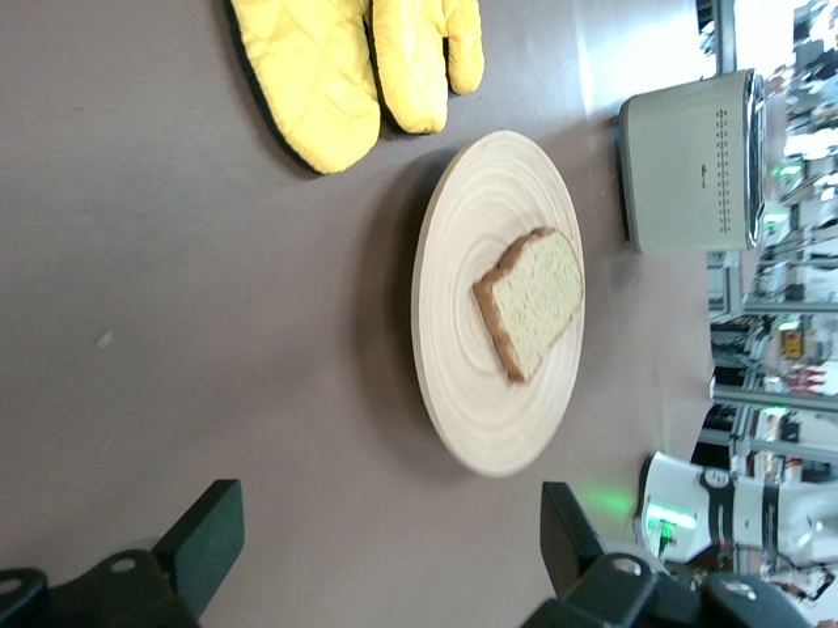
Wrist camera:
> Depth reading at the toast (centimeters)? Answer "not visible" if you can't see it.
Maybe 49.7 cm.
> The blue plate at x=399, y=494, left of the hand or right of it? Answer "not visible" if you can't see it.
not visible
